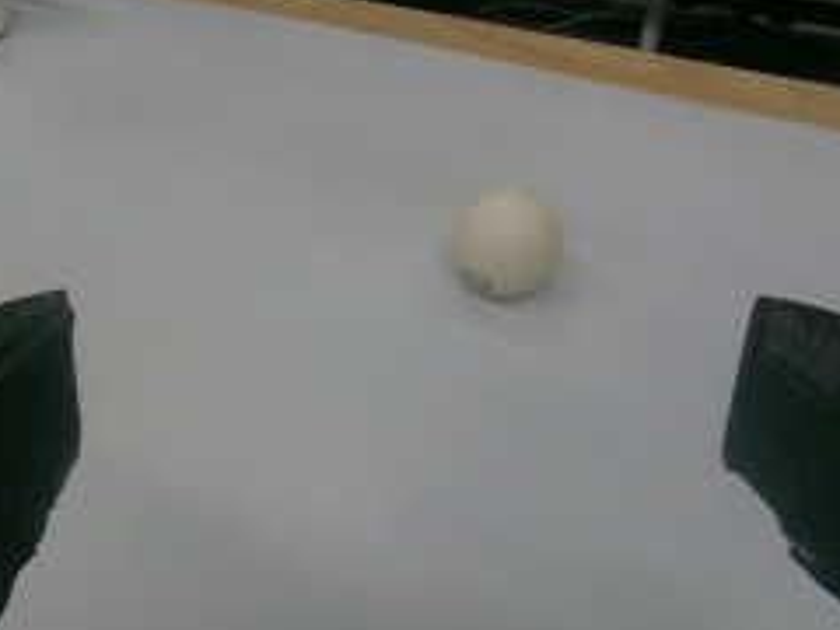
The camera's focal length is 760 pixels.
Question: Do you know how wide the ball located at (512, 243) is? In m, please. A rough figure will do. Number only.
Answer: 0.04

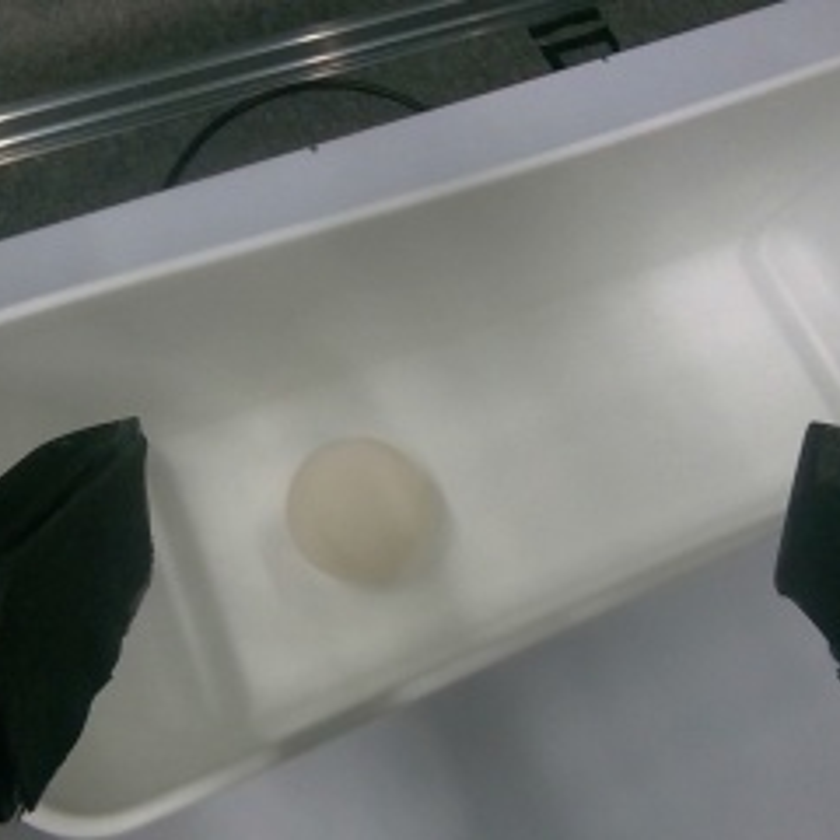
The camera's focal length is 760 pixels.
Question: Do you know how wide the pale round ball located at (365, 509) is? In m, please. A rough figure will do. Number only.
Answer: 0.05

